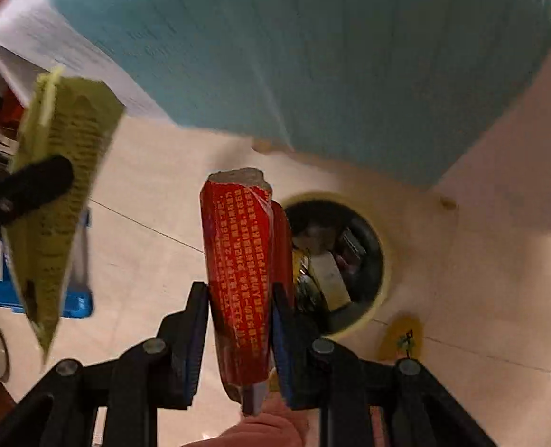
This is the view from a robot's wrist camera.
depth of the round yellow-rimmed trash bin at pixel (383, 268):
430 mm
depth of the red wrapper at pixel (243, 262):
105 mm
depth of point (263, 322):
103 mm
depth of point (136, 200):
815 mm
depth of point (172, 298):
744 mm
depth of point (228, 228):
107 mm
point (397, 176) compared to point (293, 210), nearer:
point (397, 176)
